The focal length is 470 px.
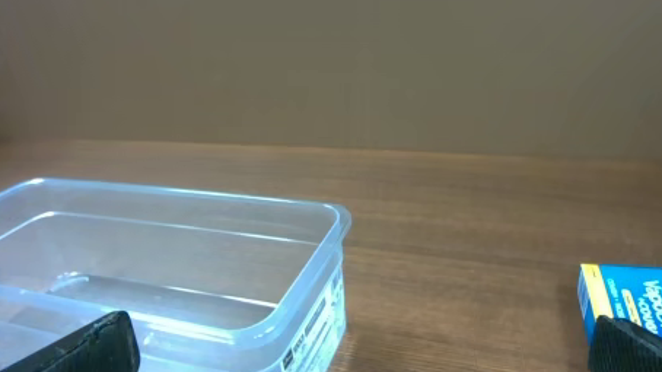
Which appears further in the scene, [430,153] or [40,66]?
[40,66]

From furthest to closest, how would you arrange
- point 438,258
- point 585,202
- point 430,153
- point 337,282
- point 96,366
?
point 430,153 > point 585,202 > point 438,258 > point 337,282 > point 96,366

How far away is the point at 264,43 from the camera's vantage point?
64.3 centimetres

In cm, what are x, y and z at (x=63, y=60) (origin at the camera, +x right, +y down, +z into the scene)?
(-42.9, -20.3, 79.2)

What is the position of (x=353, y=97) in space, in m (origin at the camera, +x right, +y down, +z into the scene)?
(0.032, -0.120, 0.634)

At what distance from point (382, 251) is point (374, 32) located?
28.8 centimetres

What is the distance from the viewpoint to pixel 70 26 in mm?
752

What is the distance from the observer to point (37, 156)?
772 mm

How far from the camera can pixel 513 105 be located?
55.9cm

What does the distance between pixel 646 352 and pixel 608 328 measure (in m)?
0.012

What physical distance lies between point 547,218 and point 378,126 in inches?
10.49

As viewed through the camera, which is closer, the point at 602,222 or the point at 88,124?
the point at 602,222

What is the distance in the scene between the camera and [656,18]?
0.457 m

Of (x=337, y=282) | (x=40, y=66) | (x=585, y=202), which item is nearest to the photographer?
(x=337, y=282)

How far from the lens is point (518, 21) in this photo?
1.671 ft

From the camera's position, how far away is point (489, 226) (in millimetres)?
454

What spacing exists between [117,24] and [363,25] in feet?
1.259

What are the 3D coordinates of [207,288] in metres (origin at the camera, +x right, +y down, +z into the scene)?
(-0.105, 0.087, 0.423)

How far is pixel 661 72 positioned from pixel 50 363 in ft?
1.941

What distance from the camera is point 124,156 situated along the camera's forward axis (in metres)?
0.730

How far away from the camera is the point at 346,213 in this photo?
315 mm

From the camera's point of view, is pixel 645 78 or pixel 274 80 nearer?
pixel 645 78

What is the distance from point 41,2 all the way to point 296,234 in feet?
2.165
